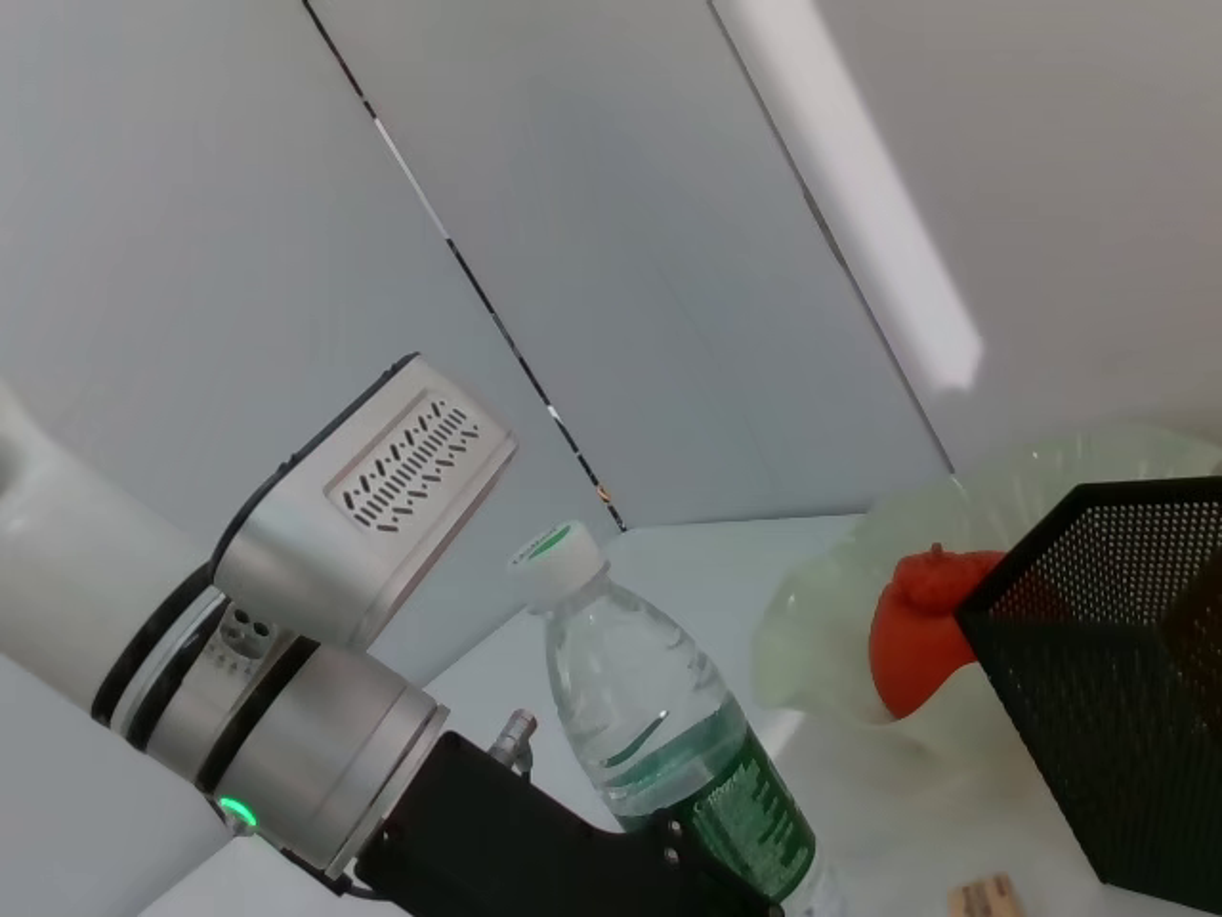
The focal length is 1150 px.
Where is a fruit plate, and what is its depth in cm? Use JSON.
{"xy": [812, 639], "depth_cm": 56.1}
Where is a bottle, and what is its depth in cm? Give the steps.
Pixel: (659, 734)
Edges: (595, 784), (733, 699)
Size in pixels = √((733 − 595)² + (784 − 699)²) = 162 px
True size ≈ 5.7 cm
Distance = focal length × true size ÷ size in pixels = 1150 × 5.7 ÷ 162 = 40.5 cm
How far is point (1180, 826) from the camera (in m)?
0.332
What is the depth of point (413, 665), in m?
0.950
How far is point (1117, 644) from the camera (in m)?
0.307
